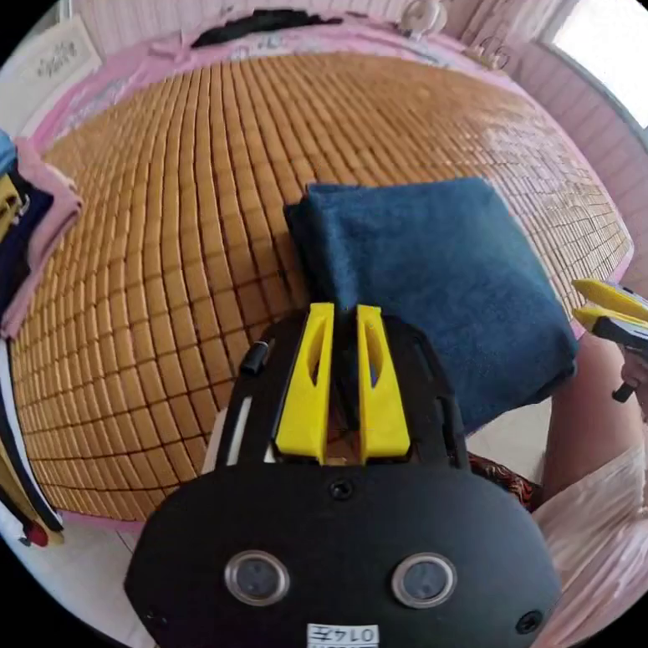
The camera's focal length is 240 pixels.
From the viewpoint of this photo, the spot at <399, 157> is 33.0 centimetres away.
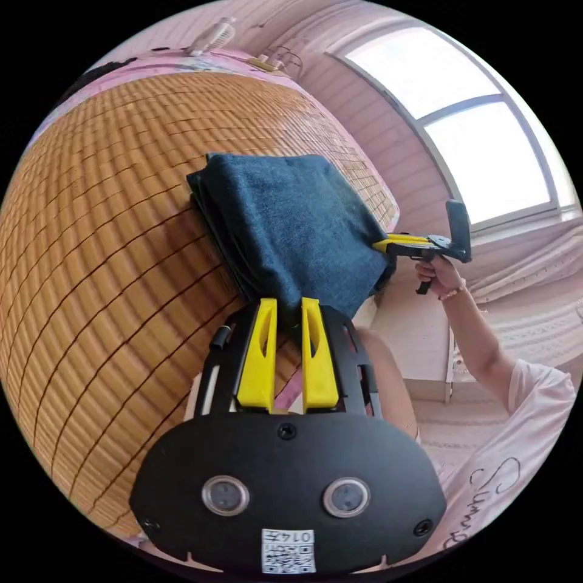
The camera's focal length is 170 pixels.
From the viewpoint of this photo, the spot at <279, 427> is 4.7 centimetres away.
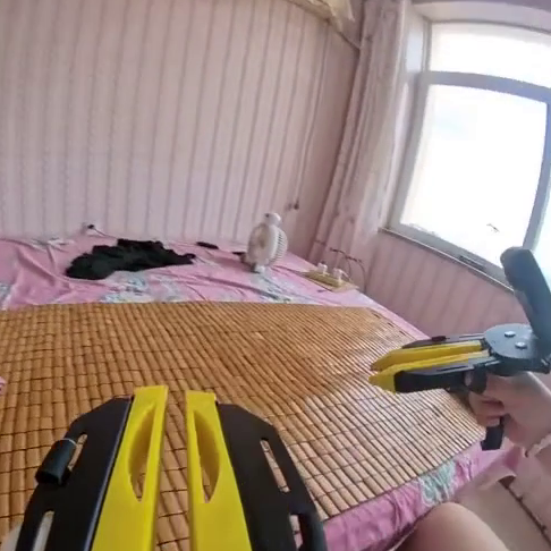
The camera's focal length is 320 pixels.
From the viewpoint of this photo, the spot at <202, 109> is 231.1 centimetres away.
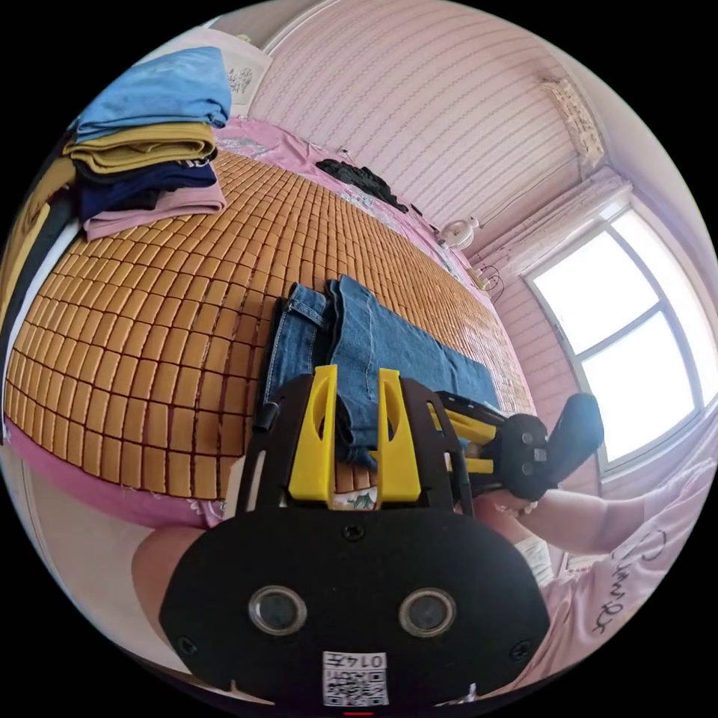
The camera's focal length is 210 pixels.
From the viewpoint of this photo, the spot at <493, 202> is 167.1 centimetres away.
